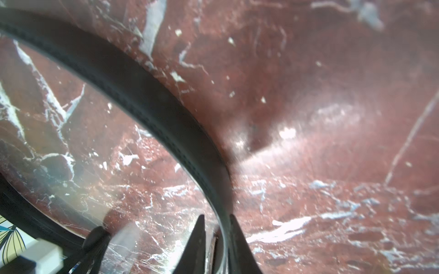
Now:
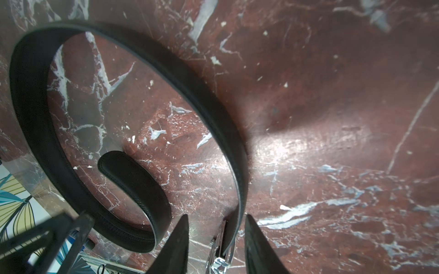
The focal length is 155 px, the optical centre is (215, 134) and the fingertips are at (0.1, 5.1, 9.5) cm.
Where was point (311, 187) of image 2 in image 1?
[303, 202]
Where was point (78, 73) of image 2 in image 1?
[25, 100]
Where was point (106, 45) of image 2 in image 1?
[47, 66]
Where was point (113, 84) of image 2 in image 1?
[67, 110]
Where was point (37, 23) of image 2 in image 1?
out of view
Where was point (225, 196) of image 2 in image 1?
[214, 215]
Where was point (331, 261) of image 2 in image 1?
[330, 267]
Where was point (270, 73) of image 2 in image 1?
[243, 87]
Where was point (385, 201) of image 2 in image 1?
[383, 212]
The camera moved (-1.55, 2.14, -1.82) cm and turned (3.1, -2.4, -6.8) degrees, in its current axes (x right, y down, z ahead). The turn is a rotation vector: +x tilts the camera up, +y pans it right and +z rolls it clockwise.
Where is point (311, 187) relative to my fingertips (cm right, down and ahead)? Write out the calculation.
Match in image 1: (303, 202)
Lens distortion: small
Without the rotation = (303, 202) rotated by (-3.1, 2.4, 6.8) degrees = (305, 225)
Shift in y = 225 − 187 = 38 px
Pixels from centre = 225 − 134 = 91 px
Depth = (focal length × move down − pixels from centre × move ahead) ÷ shift = (155 × 2.14 − 91 × (-1.82)) ÷ 38 = (331.7 − (-165.62)) ÷ 38 = 497.32 ÷ 38 = 13.1 cm
Right of the camera ≈ 8.1 cm
Down from the camera ≈ 4.1 cm
From the fingertips = (right, down, depth) − fingertips = (8.1, 4.1, 13.1) − (0.1, 5.1, 9.5) = (8.0, -1.0, 3.6) cm
If I closed now, would that point be between the fingertips? no
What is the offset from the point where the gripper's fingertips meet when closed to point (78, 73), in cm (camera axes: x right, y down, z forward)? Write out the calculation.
Match in image 1: (25, 100)
Lens distortion: small
Without the rotation = (25, 100) rotated by (-3.1, 2.4, 6.8) degrees = (47, 90)
Shift in x = 47 − 78 = -31 px
Pixels from centre = 47 − 215 = -168 px
Depth = (focal length × move right − pixels from centre × move ahead) ÷ shift = (155 × (-1.55) − (-168) × (-1.82)) ÷ (-31) = (-240.25 − 305.76) ÷ (-31) = -546.01 ÷ (-31) = 17.6 cm
Right of the camera ≈ -15.7 cm
Down from the camera ≈ -6.5 cm
From the fingertips = (right, down, depth) − fingertips = (-15.7, -6.5, 17.6) − (0.1, 5.1, 9.5) = (-15.8, -11.6, 8.1) cm
If I closed now, would that point be between the fingertips? no
